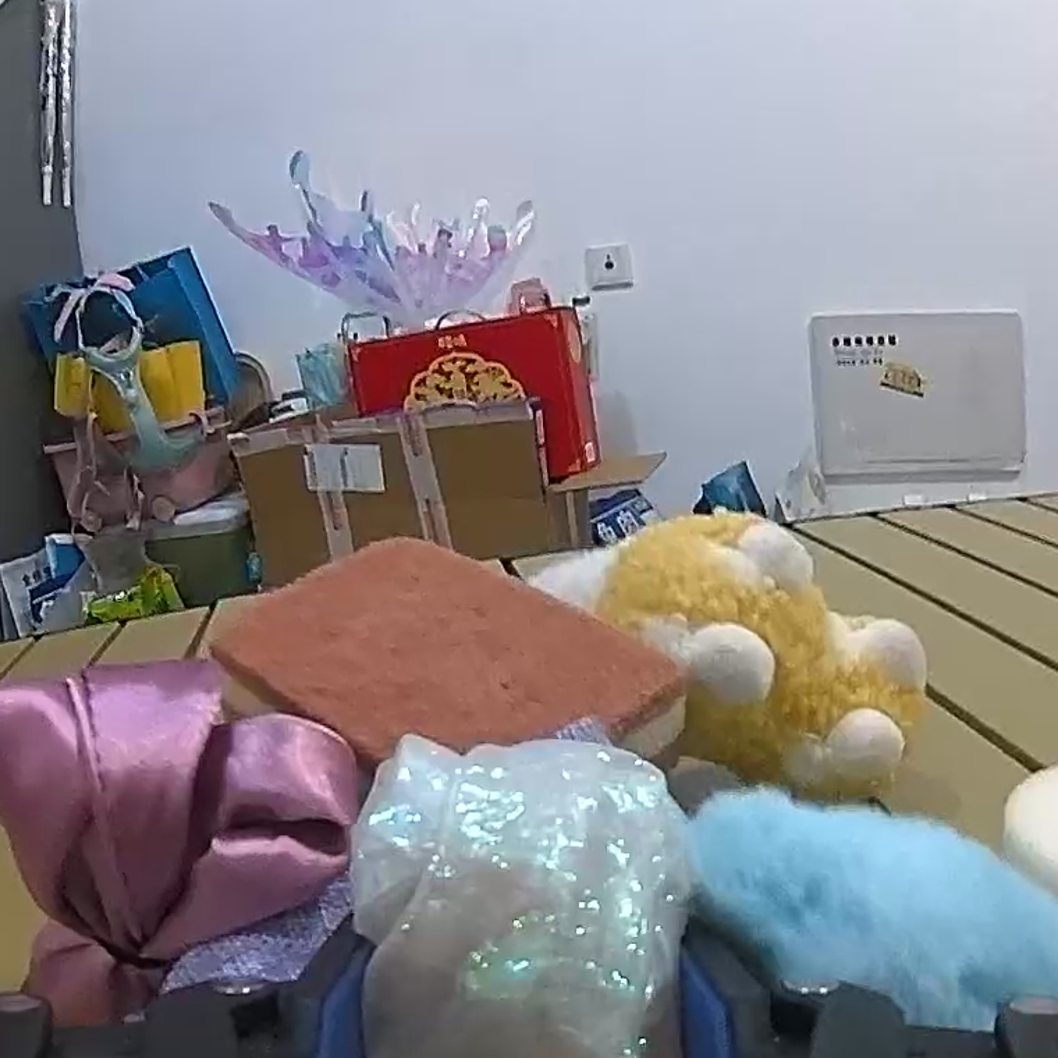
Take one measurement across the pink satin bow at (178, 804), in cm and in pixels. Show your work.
Physical span: about 5.3 cm
Edge pixels: (144, 664), (212, 941)
Span in the image = sqrt((212 - 144)^2 + (941 - 664)^2) = 285 px
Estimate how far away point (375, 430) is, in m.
1.555
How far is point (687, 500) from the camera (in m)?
2.097
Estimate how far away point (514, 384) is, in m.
1.659
